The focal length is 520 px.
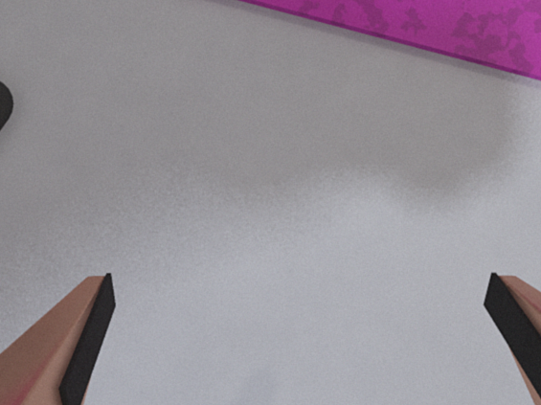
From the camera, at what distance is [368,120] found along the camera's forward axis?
134 mm

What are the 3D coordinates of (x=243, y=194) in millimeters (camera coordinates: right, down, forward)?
(-7, -2, 133)

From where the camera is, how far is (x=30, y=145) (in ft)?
0.433

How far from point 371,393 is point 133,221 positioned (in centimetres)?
7.4

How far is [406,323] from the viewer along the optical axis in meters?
0.133

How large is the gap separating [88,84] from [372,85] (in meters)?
0.073

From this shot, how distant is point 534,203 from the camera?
13.4 cm

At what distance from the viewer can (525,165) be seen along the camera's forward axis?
0.441 ft

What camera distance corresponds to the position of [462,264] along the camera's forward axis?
0.438 ft

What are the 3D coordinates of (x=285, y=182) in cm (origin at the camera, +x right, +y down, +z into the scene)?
(0.4, -0.5, 13.3)

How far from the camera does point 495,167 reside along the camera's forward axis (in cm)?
13.4

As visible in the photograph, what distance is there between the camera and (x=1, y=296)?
0.429 ft

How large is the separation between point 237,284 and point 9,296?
5.8 centimetres

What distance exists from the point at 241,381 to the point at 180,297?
0.026 metres

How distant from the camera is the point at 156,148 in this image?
133 mm

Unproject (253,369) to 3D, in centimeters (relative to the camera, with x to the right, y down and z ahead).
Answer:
(-0.4, 4.2, 13.2)

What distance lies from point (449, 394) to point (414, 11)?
9.6cm
